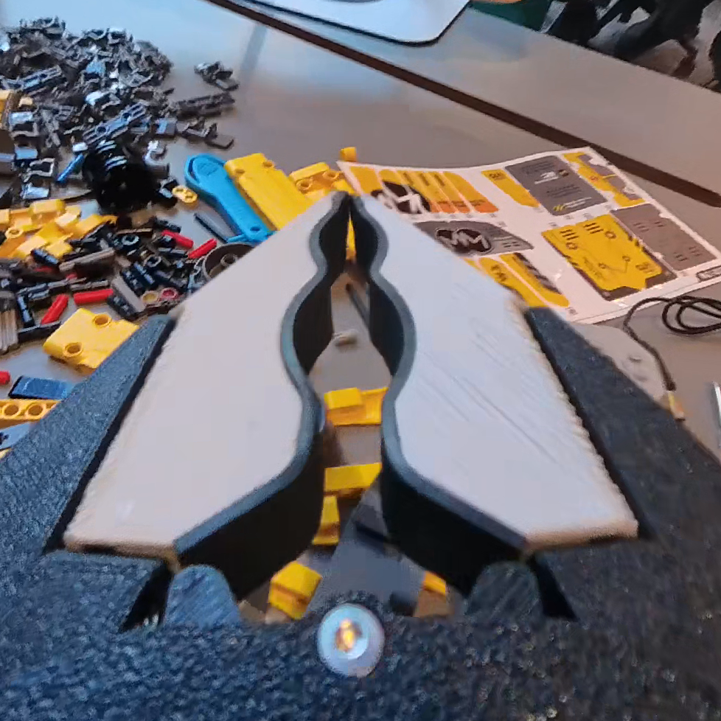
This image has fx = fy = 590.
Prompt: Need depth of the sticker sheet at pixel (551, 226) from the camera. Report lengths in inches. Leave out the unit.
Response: 13

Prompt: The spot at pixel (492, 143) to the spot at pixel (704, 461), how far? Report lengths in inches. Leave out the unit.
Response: 13

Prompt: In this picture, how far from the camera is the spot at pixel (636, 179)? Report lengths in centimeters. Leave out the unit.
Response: 36

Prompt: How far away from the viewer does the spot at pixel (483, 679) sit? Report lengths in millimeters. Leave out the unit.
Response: 55

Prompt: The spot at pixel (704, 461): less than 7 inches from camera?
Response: Yes

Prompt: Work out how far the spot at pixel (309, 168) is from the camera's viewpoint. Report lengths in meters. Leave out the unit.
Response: 0.30

